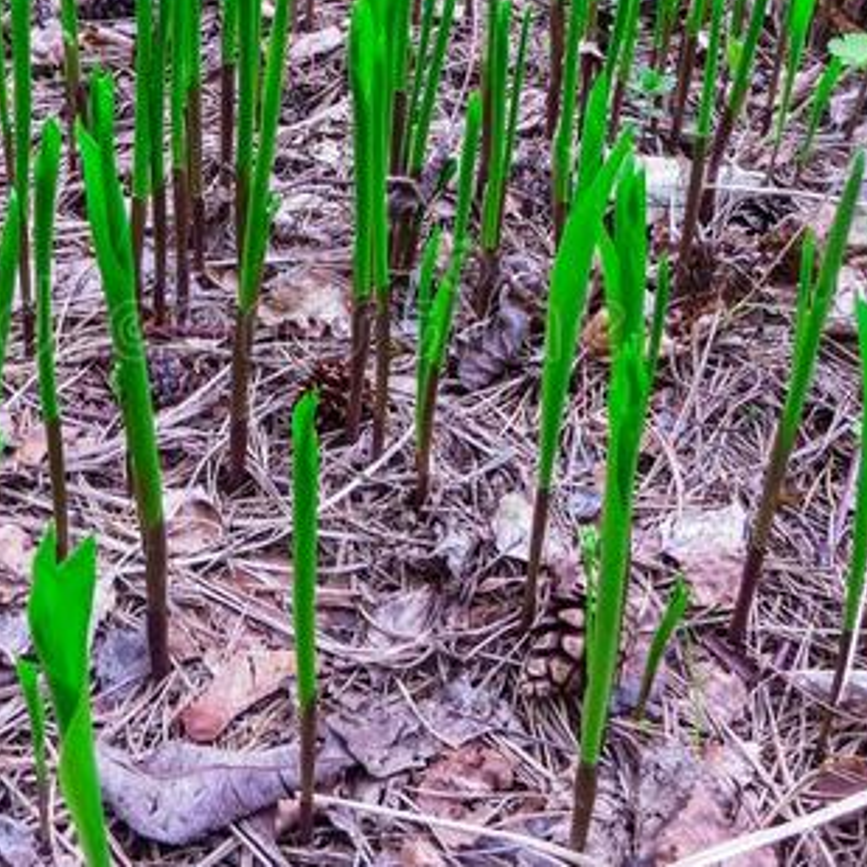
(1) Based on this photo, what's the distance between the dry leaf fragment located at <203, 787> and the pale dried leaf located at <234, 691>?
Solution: 0.037 m
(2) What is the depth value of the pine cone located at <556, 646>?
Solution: 0.552 m
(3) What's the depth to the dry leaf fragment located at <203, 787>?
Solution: 0.513 m
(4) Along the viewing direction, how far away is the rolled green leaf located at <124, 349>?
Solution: 0.465 m
